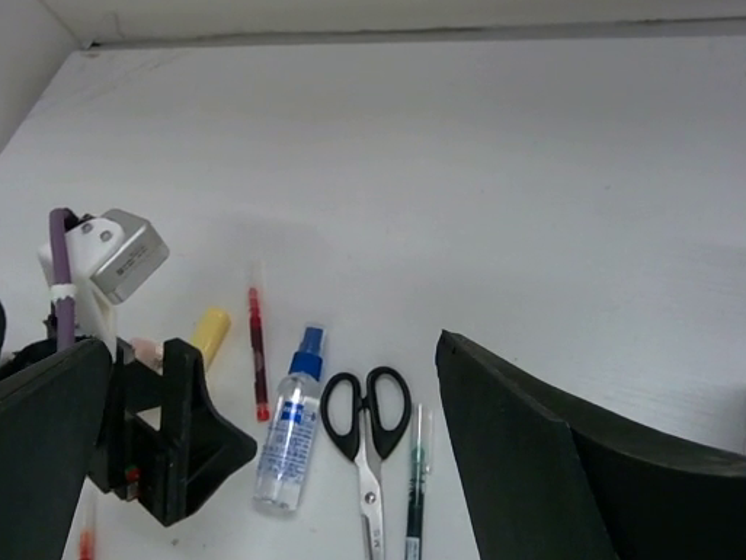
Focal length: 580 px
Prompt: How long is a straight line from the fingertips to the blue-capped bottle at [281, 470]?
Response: 25.1 cm

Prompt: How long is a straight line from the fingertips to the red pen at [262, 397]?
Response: 29.2 cm

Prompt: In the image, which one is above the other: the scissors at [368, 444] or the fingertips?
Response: the fingertips

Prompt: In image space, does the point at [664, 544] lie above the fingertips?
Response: no

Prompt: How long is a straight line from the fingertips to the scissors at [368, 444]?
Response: 25.9 cm

